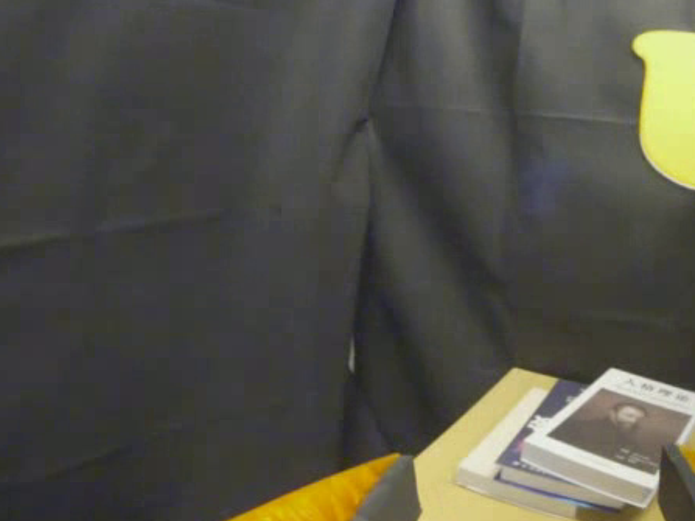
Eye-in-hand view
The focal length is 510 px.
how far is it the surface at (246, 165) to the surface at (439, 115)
about 14.6 in

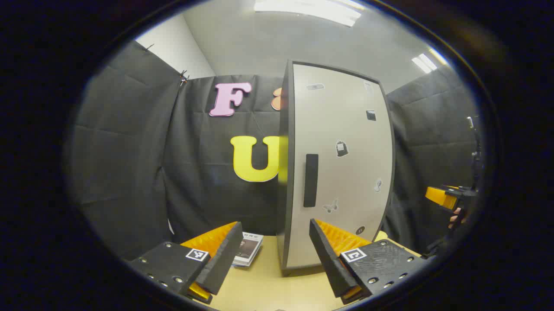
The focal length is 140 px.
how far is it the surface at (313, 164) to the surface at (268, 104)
about 30.9 in

